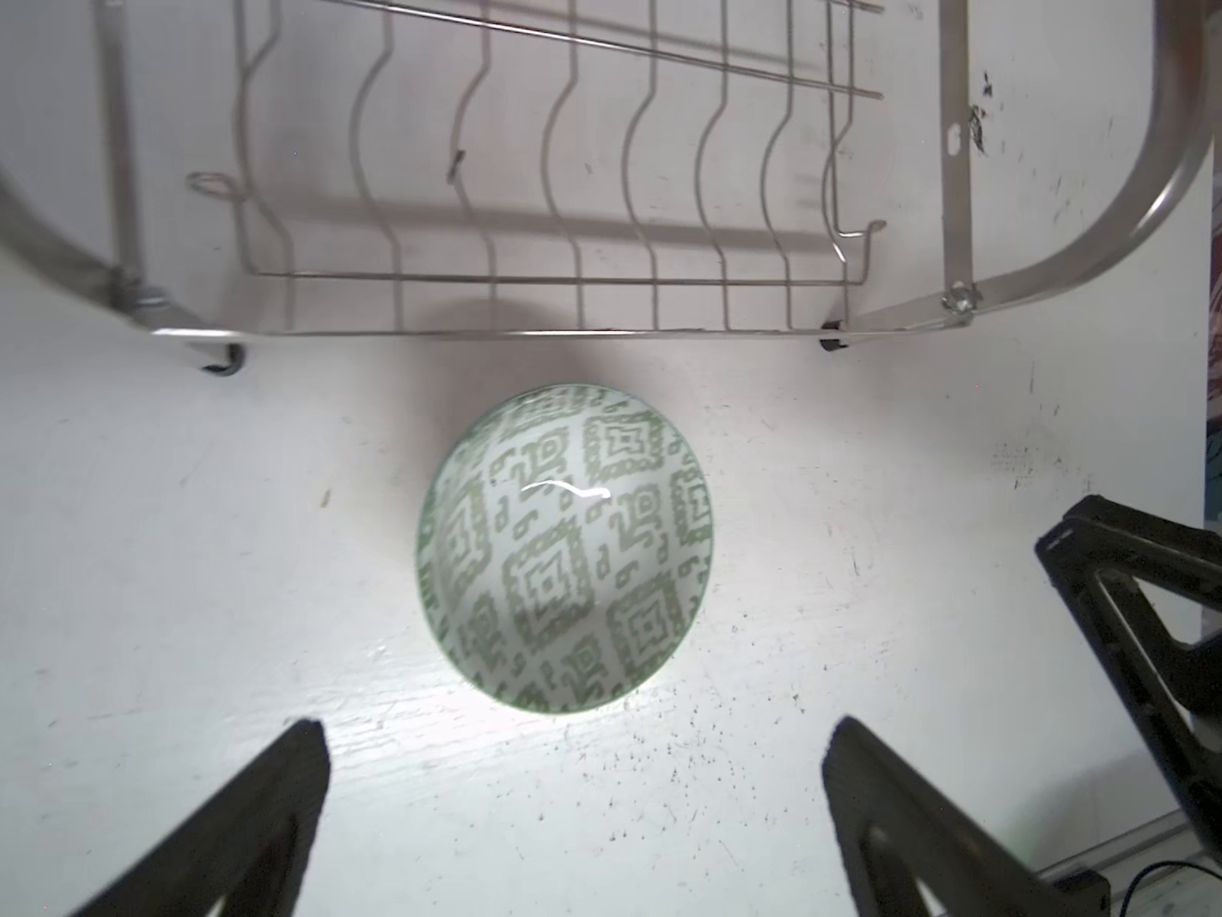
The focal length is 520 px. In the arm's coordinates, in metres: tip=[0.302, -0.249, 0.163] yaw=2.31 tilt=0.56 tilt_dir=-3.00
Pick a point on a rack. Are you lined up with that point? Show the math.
Rack: pixel (557, 277)
Spot straight below the gripper: (480, 597)
Error right in the image ~ 0.046 m
Error up in the image ~ 0.126 m
Image right, in the arm's axes = (cos(yaw), sin(yaw)) = (cos(2.31), sin(2.31)) = (-0.674, 0.739)
Image up, in the arm's axes = (-sin(yaw), cos(yaw)) = (-0.739, -0.674)
Move = error right * image right + error up * image up = 0.046 * (-0.674, 0.739) + 0.126 * (-0.739, -0.674) = (-0.124, -0.051) m
Goal = tip + move = (0.302, -0.249) + (-0.124, -0.051) = (0.178, -0.300) m
Distance to move = sqrt((-0.124)**2 + (-0.051)**2) = 0.134 m
Lined up (within 0.02 m)? 0.134 >= 0.02, so no
